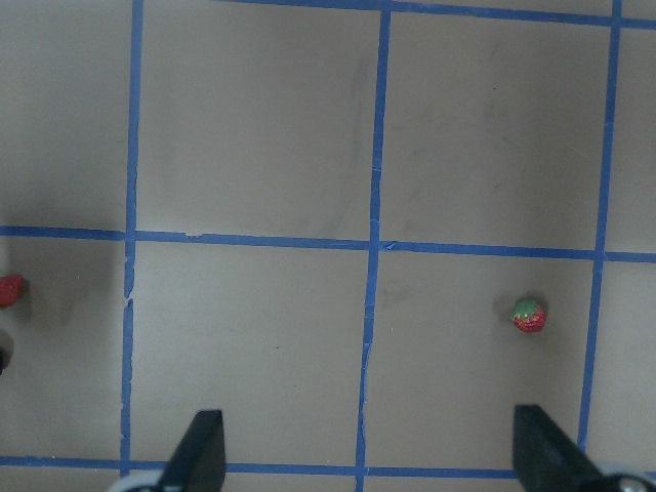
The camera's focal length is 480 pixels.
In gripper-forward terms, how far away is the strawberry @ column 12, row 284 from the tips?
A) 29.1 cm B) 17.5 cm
A) 29.1 cm
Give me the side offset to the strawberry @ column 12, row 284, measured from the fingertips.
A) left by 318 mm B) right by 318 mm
A) left by 318 mm
